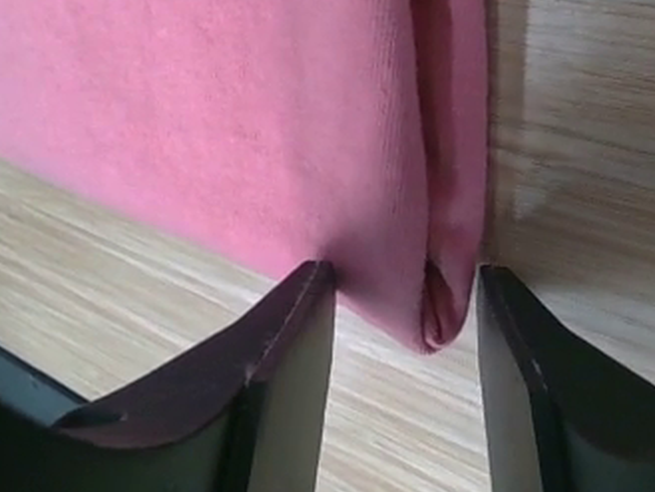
Query: Out of the surface at column 12, row 339 and the surface at column 309, row 58, which is closer in?
Result: the surface at column 309, row 58
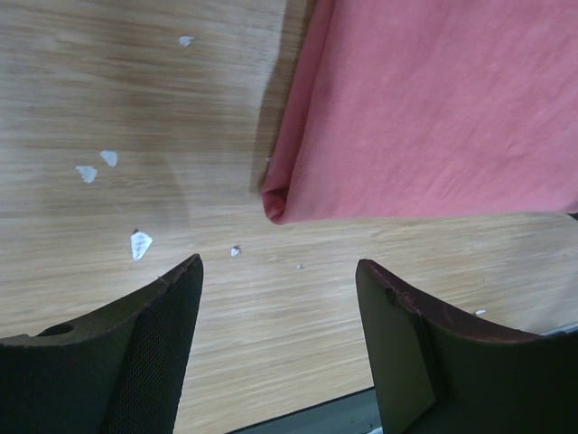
Query: Out of the surface at column 125, row 278 and the surface at column 211, row 79, which is closer in?
Result: the surface at column 211, row 79
